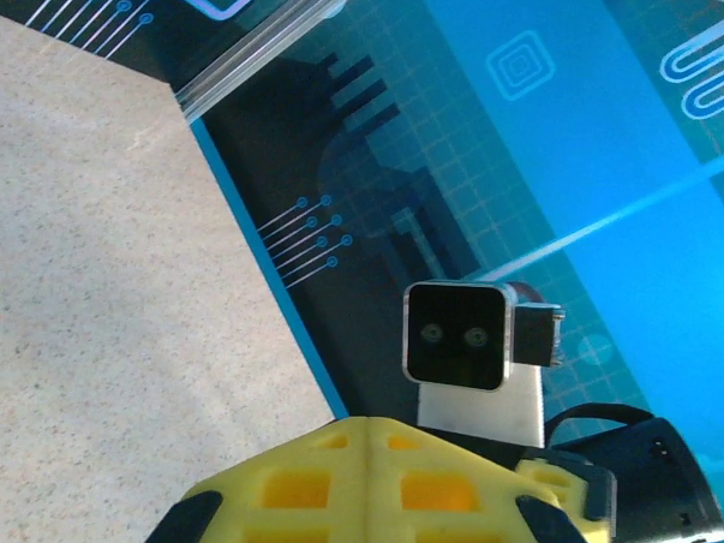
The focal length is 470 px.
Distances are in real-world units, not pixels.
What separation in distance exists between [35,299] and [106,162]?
0.718 ft

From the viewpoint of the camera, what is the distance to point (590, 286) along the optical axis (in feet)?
2.11

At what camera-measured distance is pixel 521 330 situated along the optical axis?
0.18 m

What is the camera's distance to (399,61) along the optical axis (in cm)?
70.5

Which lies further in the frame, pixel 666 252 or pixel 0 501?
pixel 666 252

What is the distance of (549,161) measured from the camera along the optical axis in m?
0.65

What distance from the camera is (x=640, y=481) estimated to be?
20.9 cm

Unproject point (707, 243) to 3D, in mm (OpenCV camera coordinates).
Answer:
(444, -36, 594)

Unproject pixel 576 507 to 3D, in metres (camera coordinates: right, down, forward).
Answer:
(0.056, 0.062, 0.122)

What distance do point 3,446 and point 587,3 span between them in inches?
31.00

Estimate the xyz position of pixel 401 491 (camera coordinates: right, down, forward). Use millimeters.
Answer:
(6, 31, 65)

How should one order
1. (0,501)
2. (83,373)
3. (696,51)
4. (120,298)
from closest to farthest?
(0,501) → (83,373) → (120,298) → (696,51)

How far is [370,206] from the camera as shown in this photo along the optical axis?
737mm

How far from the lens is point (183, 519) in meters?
0.06

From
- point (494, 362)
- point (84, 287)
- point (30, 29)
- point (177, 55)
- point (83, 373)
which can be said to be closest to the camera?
point (494, 362)

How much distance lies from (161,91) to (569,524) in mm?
819

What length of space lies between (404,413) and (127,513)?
44.9cm

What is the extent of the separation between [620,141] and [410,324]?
566mm

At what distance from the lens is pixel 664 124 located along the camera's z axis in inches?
23.56

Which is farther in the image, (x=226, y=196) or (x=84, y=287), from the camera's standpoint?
(x=226, y=196)

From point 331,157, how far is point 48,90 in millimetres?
384

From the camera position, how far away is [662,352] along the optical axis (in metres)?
0.62
